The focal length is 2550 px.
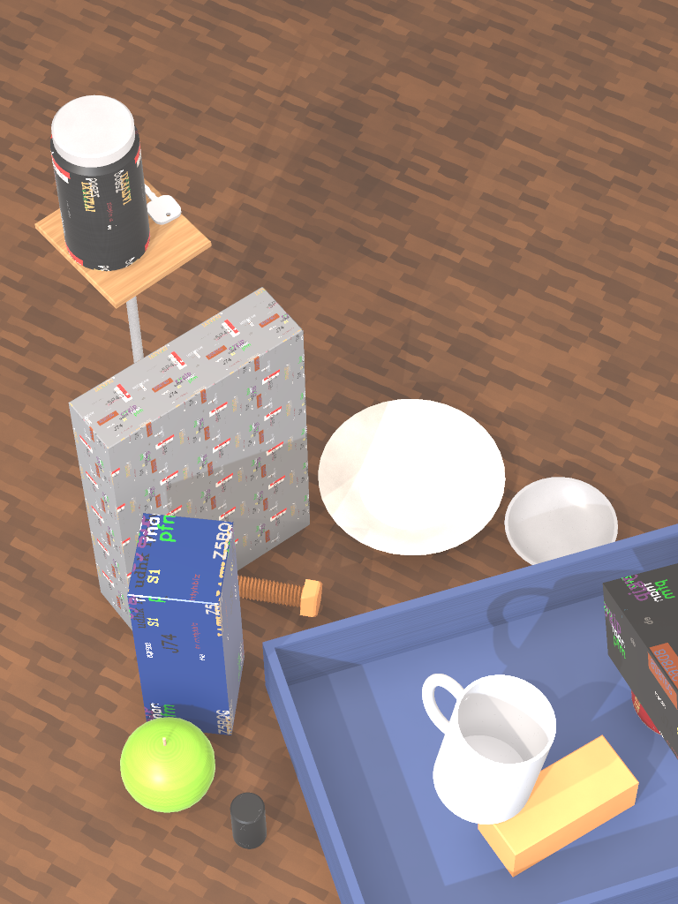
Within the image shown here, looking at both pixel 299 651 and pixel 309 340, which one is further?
pixel 309 340

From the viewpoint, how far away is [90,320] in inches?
93.62

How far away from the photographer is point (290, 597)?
7.172 ft

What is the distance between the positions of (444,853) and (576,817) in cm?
11.4

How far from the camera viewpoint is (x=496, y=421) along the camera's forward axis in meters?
2.31

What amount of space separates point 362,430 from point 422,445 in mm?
56

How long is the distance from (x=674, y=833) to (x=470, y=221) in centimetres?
65.9

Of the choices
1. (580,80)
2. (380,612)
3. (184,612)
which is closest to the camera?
(184,612)

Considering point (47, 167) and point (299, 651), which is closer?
point (299, 651)

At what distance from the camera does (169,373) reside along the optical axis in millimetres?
1987

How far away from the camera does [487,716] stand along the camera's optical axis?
2.04 meters

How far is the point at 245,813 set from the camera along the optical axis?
2041 millimetres

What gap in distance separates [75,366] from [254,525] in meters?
0.28

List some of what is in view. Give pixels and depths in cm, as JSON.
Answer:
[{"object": "bowl", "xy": [559, 519], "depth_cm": 224.7}, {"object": "mug", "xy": [497, 734], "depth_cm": 206.7}]

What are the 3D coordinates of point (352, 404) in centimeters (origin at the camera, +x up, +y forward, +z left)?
(4.3, 232.2, -1.2)

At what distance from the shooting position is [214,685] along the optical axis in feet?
6.78

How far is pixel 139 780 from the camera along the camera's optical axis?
6.729 feet

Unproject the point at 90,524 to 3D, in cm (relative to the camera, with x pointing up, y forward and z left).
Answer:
(-6.1, 211.9, 20.7)
